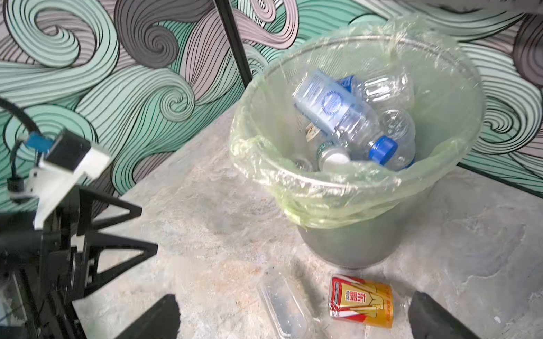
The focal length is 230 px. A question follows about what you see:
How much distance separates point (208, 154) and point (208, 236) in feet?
0.81

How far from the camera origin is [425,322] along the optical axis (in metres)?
0.07

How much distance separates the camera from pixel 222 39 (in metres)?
0.76

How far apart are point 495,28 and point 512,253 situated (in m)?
0.35

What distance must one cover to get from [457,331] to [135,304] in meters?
0.56

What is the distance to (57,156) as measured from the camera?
0.832 feet

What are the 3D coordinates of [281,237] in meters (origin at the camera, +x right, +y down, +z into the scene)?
(0.023, 0.133, 0.483)

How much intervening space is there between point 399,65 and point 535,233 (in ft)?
1.24

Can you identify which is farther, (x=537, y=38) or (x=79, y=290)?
(x=537, y=38)

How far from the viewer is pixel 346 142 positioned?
287 millimetres

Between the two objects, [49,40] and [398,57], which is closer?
[398,57]

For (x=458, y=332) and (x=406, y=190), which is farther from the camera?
(x=406, y=190)

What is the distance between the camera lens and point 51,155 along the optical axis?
0.25 m

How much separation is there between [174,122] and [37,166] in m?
0.51

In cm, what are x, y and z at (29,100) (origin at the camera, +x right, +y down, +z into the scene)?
(-48.4, -13.1, 52.3)

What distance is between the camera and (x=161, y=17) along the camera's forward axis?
0.62 meters

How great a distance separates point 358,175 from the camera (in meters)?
0.19

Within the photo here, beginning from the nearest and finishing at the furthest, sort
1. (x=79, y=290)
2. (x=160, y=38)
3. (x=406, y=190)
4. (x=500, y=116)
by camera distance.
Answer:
(x=406, y=190), (x=79, y=290), (x=500, y=116), (x=160, y=38)

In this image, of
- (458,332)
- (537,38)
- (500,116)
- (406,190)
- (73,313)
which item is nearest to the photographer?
(458,332)

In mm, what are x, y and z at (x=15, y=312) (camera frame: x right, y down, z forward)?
(-517, 274, 523)

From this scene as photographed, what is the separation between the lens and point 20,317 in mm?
515

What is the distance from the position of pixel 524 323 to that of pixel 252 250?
44.8 cm

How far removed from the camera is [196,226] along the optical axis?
0.55 meters
